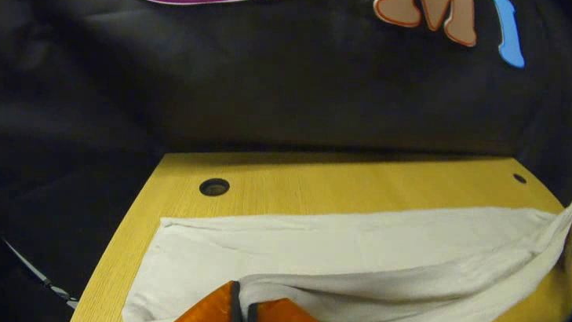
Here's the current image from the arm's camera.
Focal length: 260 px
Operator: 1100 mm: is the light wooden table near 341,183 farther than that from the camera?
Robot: no
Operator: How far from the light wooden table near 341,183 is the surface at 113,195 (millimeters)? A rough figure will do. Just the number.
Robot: 491
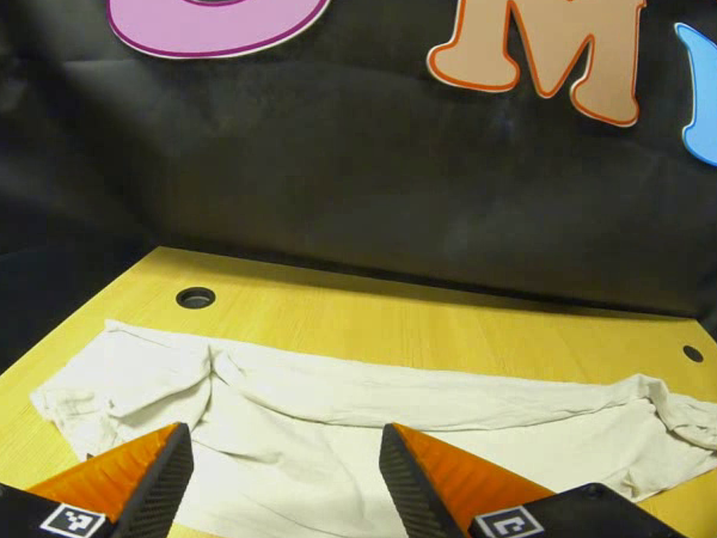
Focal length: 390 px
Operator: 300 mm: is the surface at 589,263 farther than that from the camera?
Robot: yes
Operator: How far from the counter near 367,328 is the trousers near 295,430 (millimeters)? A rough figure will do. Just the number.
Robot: 200
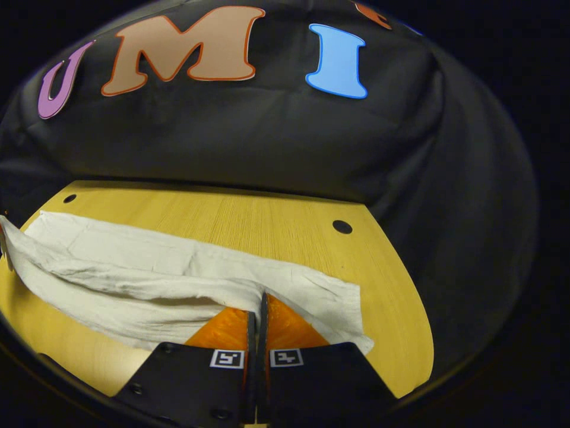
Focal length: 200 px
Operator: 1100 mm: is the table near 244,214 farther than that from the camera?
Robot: no
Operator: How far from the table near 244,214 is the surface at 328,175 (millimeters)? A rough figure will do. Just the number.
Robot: 256
